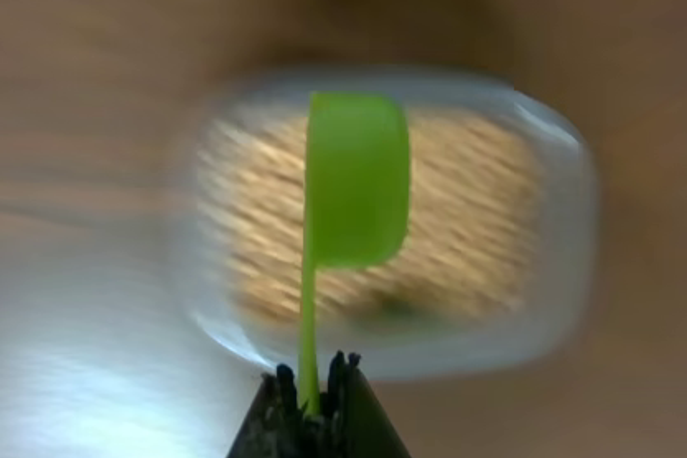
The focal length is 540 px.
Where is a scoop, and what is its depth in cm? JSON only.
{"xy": [356, 210], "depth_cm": 11.5}
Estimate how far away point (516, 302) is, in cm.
25.4
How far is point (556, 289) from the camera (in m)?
0.273
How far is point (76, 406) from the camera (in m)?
0.279
